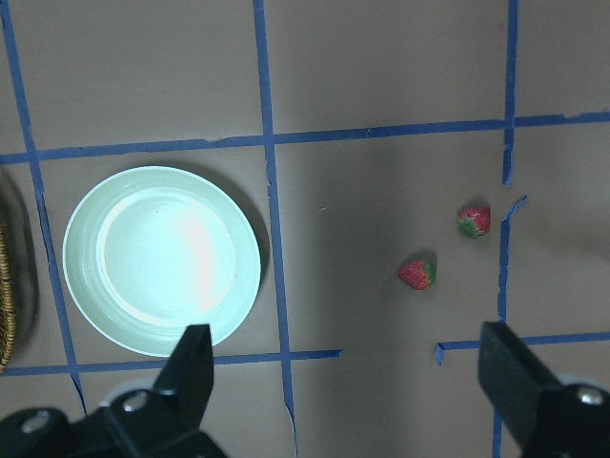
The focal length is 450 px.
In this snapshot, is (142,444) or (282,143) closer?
(142,444)

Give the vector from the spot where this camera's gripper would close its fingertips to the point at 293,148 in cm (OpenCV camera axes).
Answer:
(-3.1, -11.7, 28.6)

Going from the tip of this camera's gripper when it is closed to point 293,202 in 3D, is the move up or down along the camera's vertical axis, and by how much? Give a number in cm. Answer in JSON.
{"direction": "up", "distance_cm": 6.4}

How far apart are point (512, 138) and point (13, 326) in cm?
54.1

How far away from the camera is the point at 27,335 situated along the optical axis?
489 millimetres

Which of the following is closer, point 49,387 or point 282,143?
point 282,143

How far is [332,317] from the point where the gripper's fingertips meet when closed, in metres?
0.333

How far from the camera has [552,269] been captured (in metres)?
0.476

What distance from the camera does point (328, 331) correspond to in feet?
1.609

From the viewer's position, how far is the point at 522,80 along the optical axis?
0.432 metres

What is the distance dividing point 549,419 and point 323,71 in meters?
0.383

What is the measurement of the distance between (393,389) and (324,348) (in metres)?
0.094

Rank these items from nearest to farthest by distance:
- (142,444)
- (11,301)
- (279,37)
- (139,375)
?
(142,444) → (279,37) → (11,301) → (139,375)

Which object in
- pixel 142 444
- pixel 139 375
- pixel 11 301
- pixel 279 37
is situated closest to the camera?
pixel 142 444

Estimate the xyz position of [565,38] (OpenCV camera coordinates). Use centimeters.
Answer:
(24.1, -18.0, 42.3)

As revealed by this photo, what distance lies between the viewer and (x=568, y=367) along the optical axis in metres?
0.503

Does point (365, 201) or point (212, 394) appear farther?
point (212, 394)

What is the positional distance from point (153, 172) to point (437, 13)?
30.9 centimetres

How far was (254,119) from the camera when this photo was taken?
0.439 meters

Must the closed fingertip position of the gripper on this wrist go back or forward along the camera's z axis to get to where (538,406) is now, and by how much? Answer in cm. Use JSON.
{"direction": "back", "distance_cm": 5.1}

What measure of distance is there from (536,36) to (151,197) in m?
0.405

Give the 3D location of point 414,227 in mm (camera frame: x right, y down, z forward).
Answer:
(106, 0, 464)

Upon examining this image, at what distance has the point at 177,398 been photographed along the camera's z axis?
110 millimetres

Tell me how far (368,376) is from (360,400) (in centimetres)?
3.1

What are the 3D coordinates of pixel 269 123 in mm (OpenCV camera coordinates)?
(-43, -102, 440)

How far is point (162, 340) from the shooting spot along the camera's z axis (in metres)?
0.481

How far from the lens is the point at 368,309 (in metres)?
0.485
